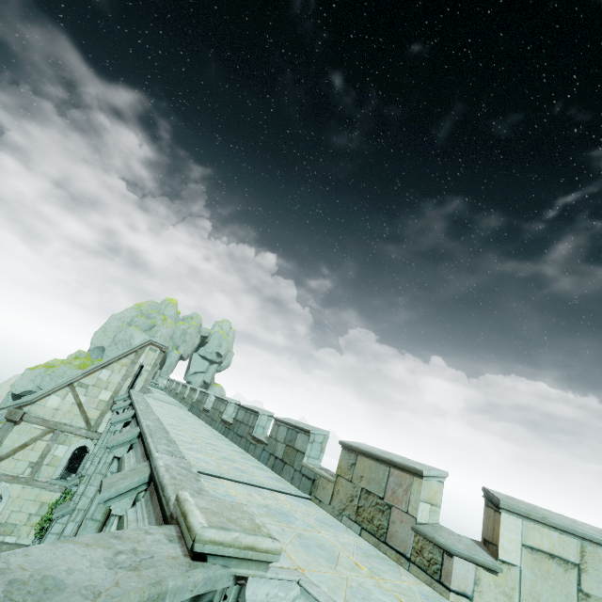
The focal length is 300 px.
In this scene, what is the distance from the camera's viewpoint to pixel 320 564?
381 cm

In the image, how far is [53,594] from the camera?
1.77m

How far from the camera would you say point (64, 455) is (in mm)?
16547

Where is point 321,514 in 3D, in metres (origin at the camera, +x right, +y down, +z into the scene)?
(0.41, 4.38, 6.16)

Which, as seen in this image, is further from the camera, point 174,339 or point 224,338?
point 224,338

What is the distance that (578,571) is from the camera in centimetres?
422

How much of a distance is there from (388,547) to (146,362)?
18.2 m

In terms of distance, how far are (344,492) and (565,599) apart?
353 centimetres

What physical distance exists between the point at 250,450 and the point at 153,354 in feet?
39.9

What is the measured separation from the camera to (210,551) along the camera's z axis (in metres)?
2.64

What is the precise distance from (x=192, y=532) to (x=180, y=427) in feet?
30.3

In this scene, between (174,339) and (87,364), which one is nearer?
(87,364)

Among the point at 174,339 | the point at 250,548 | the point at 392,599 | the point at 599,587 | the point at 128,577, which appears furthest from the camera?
the point at 174,339

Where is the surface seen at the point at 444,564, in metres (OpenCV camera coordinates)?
(2.08, 3.83, 4.37)

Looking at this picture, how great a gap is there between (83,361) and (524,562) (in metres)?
36.4

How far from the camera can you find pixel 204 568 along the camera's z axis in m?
2.57

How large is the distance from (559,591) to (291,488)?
5015 mm

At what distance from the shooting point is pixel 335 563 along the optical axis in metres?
4.00

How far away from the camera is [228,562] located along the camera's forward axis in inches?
108

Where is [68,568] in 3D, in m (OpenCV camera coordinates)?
(-1.55, 1.78, 2.01)

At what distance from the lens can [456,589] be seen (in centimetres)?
419

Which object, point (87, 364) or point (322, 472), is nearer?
point (322, 472)

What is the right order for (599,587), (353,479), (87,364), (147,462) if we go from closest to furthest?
(599,587)
(147,462)
(353,479)
(87,364)
